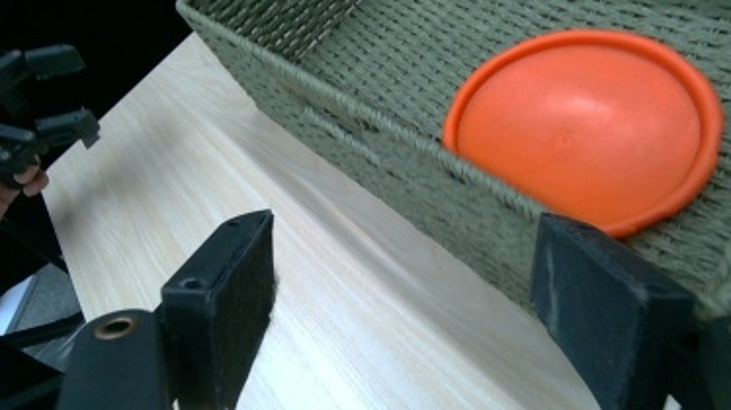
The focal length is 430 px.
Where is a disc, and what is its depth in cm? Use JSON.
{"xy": [581, 127], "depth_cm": 26.3}
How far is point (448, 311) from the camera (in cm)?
25.4
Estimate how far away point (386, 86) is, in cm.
36.2
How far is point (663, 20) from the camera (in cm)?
28.7
